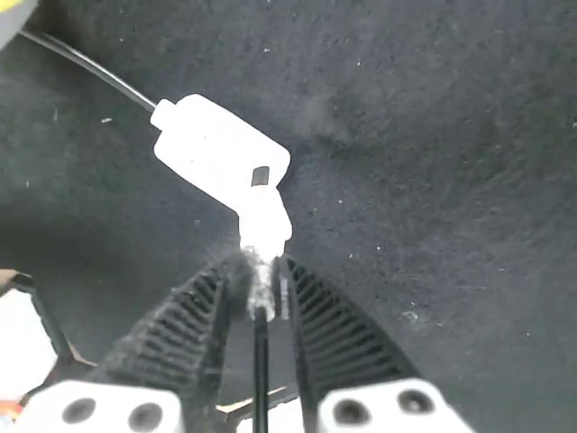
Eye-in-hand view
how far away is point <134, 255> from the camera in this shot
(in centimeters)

about 20.5 cm

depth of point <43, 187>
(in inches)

about 7.4 in

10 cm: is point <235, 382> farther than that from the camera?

yep

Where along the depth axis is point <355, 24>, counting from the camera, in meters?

about 0.151 m

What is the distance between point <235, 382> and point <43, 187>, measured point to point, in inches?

about 5.9 in

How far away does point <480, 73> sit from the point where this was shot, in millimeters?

about 156 mm

